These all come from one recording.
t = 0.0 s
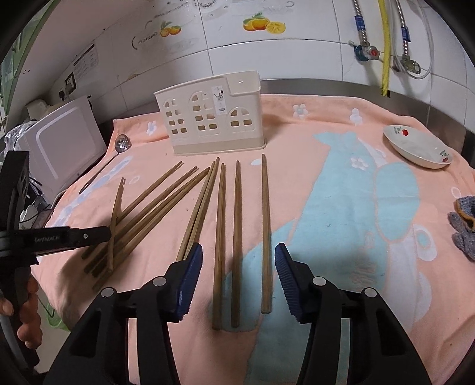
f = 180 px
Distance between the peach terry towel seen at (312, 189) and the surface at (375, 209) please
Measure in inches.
3.4 in

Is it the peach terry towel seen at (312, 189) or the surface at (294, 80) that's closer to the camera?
the peach terry towel seen at (312, 189)

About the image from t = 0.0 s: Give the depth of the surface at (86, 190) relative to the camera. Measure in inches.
13.7 in

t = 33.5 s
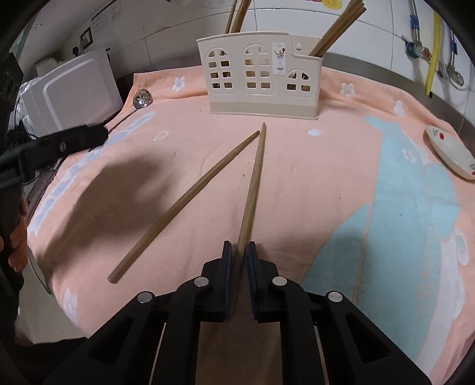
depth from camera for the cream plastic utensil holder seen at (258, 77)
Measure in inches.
9.0 in

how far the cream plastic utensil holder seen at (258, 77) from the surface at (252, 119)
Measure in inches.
2.8 in

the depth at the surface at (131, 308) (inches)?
2.2 in

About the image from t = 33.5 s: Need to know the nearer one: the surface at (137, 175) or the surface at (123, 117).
the surface at (137, 175)

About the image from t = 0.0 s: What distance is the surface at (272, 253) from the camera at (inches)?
6.4 in

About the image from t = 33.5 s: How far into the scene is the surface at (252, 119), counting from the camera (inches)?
10.5 in

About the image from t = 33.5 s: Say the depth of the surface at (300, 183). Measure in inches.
6.6 in

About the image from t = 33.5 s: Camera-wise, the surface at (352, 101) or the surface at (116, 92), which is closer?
the surface at (352, 101)

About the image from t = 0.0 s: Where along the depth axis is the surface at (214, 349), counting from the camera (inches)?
4.0 in

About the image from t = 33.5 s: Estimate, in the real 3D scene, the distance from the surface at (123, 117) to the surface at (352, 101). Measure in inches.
23.1 in

